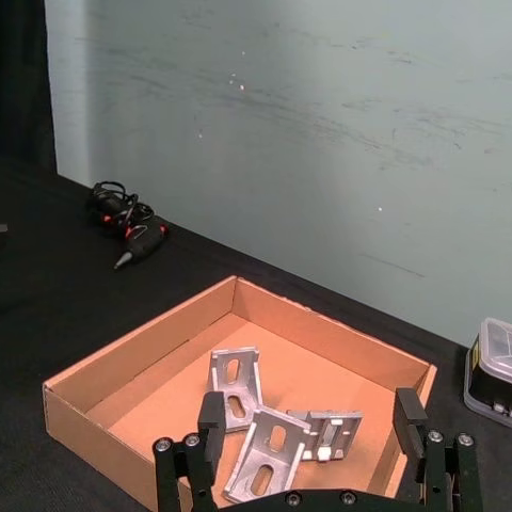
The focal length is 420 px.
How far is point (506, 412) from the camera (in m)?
0.342
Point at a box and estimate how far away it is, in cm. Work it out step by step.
Location: (133, 394)
Edges: (44, 402), (433, 379)
Span in the image = sqrt((433 - 44)^2 + (402 - 379)^2) = 390 px
Physical span ≈ 26.8 cm
Depth = focal length * physical span / span in the image = 420 * 26.8 / 390 = 28.9 cm
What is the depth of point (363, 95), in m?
0.689
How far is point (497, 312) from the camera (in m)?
0.683
